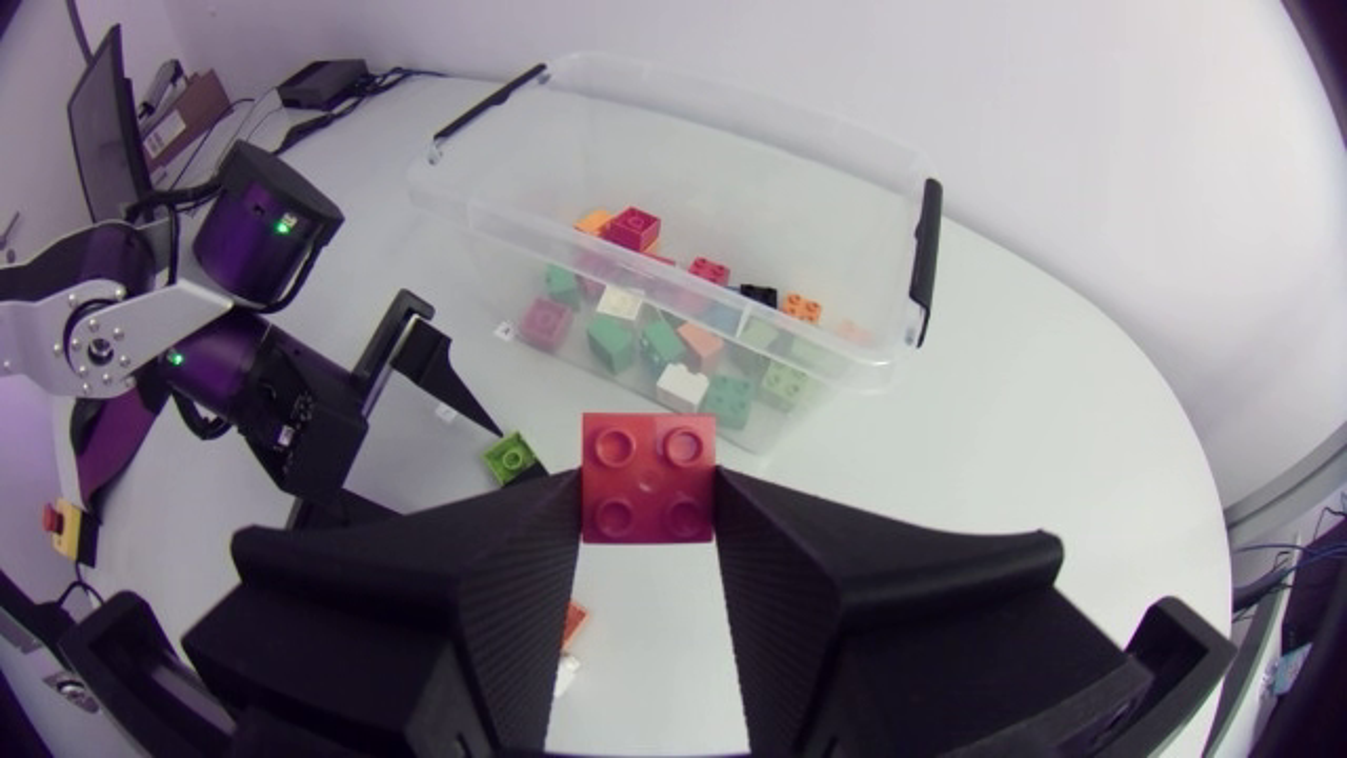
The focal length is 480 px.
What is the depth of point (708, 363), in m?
0.25
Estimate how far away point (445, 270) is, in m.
0.43
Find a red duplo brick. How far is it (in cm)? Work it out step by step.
Location: (649, 474)
Edges: (648, 413), (648, 544)
Apparent size = 544 − 413 = 131 px
Actual size ≈ 3.1 cm
Distance = focal length × actual size ÷ apparent size = 480 × 3.1 ÷ 131 = 11.4 cm
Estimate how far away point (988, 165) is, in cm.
41.9
